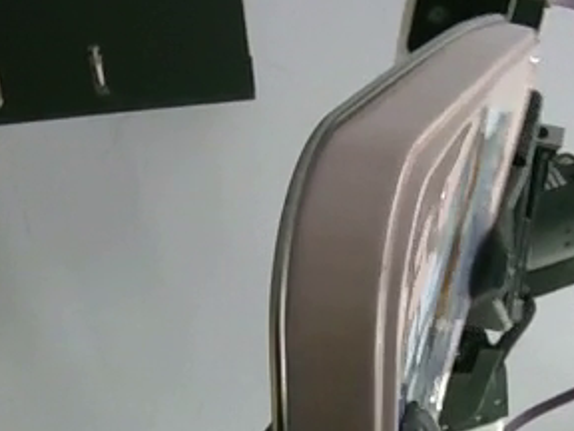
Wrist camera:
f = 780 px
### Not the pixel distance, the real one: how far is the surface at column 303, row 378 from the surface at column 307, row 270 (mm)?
12 millimeters.

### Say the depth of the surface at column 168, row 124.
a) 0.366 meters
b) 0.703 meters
b)

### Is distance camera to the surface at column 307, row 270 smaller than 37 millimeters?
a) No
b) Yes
a)

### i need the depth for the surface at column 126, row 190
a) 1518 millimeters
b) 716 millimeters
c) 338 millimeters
b)

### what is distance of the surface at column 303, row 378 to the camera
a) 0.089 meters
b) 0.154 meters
a)

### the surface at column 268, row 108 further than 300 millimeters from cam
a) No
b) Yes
b)

